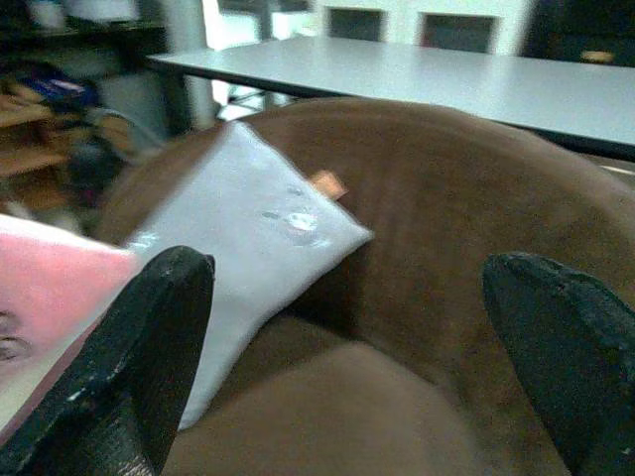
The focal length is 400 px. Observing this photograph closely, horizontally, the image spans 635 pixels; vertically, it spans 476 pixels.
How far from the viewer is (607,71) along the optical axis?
0.942 metres

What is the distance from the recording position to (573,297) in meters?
0.071

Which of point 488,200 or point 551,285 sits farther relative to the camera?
point 488,200

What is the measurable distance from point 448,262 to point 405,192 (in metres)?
0.119

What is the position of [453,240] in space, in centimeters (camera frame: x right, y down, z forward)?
(18.4, 0.6, 55.0)

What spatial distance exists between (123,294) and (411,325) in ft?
1.859

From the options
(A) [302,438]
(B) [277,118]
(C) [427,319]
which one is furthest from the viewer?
(B) [277,118]

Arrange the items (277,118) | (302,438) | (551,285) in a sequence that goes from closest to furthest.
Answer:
1. (551,285)
2. (302,438)
3. (277,118)

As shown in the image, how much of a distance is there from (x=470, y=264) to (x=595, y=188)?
0.555 feet

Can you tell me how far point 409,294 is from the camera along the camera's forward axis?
1.937ft

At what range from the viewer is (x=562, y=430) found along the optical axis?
76mm

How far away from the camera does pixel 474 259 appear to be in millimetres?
530

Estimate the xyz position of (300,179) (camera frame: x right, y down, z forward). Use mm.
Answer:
(-27, -81, 586)

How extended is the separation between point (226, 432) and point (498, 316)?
50.0 cm

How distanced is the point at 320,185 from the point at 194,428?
375 mm

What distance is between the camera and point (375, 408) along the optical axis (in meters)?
0.565

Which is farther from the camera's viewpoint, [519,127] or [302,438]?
[519,127]

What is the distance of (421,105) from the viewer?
642 mm

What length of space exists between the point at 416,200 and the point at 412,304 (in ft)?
0.499

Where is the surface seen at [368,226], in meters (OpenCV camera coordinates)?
(0.076, -0.014, 0.617)

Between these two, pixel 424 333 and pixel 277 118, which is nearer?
pixel 424 333

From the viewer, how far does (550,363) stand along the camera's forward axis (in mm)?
78

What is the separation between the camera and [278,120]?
68.9 cm
